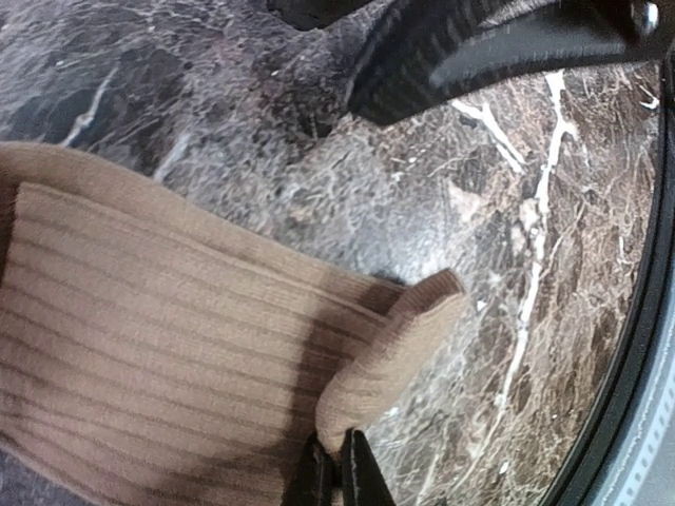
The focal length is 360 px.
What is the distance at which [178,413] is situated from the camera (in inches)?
3.23

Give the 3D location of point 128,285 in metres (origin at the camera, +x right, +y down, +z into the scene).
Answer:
(-0.050, 0.008, 0.081)

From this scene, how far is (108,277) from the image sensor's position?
0.080 m

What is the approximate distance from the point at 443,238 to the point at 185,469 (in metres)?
0.106

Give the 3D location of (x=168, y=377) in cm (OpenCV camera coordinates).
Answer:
(-4.1, 3.1, 8.2)

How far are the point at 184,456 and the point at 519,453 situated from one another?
0.127 meters

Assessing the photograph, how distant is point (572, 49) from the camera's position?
0.057 meters

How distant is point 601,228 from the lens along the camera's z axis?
14.8 centimetres

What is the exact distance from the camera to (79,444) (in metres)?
0.073

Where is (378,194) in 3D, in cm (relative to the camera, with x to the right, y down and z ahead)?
(1.5, -1.9, 11.1)

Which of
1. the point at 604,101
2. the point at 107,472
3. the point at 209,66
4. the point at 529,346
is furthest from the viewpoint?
the point at 604,101

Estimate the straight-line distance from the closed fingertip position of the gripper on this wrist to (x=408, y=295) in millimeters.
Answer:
47

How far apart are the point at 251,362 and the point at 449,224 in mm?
77

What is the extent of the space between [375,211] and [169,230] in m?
0.060

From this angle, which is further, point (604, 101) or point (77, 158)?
point (604, 101)

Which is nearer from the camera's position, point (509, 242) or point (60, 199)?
point (60, 199)

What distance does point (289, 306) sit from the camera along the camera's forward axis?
0.094 meters

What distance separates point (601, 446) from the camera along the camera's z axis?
13.9 centimetres

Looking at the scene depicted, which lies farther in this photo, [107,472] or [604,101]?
[604,101]

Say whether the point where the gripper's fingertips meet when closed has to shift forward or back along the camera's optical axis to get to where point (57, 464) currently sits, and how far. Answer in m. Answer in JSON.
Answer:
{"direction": "back", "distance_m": 0.023}

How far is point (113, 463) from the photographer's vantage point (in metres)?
0.075

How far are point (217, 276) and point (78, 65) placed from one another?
84mm

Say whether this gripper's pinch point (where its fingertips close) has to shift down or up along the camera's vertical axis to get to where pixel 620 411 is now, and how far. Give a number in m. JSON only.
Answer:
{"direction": "down", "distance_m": 0.036}

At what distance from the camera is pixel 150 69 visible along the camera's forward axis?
9.3cm

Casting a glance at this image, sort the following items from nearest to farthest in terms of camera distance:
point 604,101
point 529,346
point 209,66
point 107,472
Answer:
point 107,472, point 209,66, point 529,346, point 604,101

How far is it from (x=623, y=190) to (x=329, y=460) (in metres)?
0.210

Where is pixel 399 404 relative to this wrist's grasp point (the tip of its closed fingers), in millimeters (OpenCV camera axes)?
(20, -7, 14)
